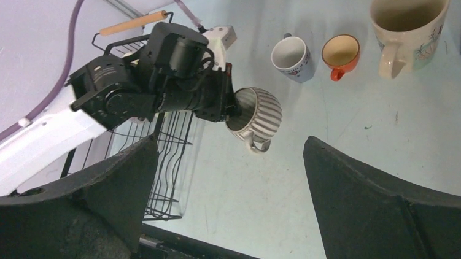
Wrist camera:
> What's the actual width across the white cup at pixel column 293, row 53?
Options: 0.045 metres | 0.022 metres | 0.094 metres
0.094 metres
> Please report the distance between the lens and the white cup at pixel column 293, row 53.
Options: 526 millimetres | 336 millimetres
526 millimetres
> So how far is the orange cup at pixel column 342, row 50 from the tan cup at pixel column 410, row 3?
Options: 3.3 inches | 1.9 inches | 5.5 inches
5.5 inches
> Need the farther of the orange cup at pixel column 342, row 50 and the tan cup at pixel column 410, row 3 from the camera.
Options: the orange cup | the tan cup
the orange cup
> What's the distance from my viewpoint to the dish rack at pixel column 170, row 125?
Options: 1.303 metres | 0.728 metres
0.728 metres
